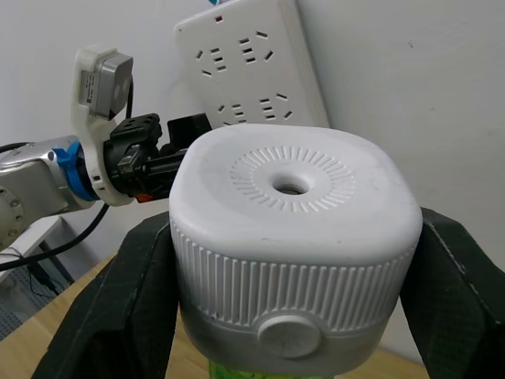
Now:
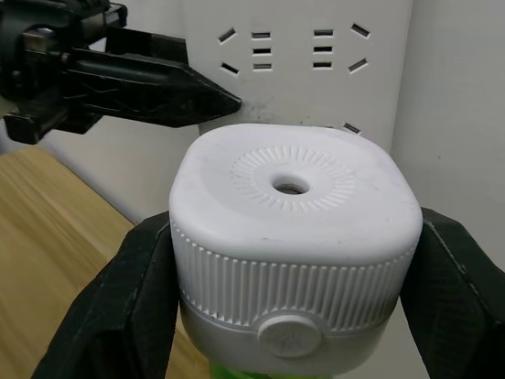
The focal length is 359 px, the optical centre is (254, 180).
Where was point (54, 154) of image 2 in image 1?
hidden
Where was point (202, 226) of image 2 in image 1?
moved
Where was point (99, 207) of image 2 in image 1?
hidden
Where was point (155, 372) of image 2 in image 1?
on the gripper
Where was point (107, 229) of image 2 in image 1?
hidden
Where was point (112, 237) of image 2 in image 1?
hidden
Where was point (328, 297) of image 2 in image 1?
on the gripper
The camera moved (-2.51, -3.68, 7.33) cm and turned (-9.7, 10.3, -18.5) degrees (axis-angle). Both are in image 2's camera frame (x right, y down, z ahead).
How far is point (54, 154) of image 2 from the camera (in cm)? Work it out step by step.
Same point in image 1: hidden, so can't triangulate
Depth by eye ≈ 57.1 cm
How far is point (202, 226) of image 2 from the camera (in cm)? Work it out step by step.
Same point in image 1: it moved, so can't triangulate
Depth by eye ≈ 6.8 cm
